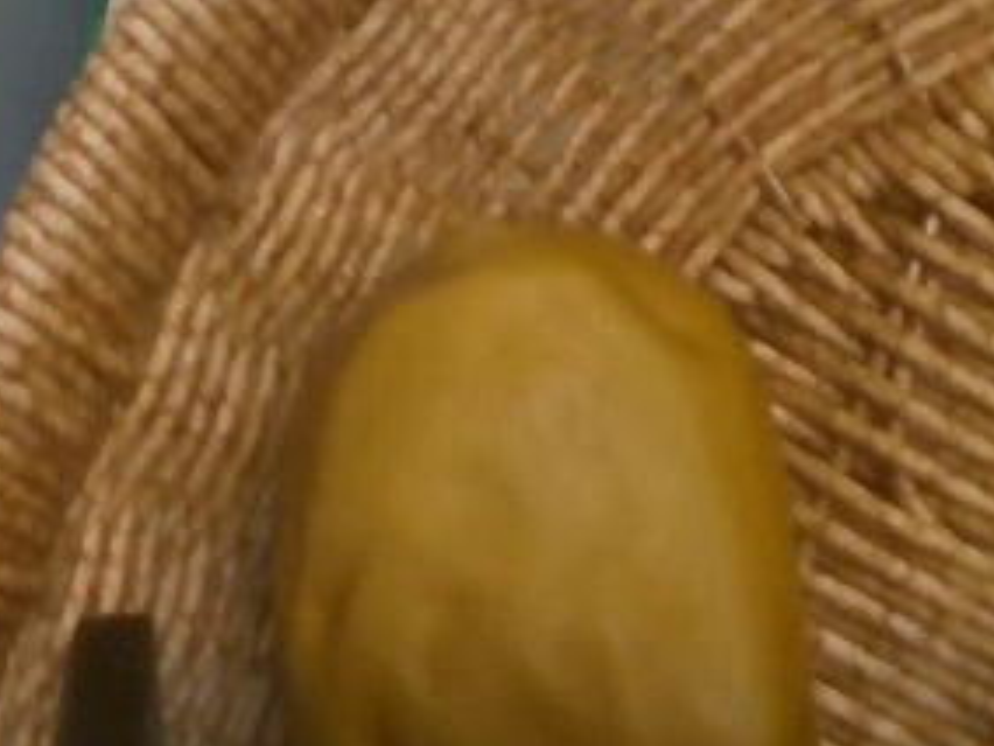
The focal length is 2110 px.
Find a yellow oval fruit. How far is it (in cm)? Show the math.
Pixel: (565, 621)
Edge pixels: (273, 645), (802, 589)
Apparent span = sqrt((802 - 273)^2 + (645 - 589)^2) = 532 px
Actual span: about 4.9 cm
Distance from the camera = focal length * actual span / apparent span = 2110 * 4.9 / 532 = 19.4 cm
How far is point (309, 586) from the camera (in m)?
0.20
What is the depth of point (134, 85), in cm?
20.6
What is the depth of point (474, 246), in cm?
21.2
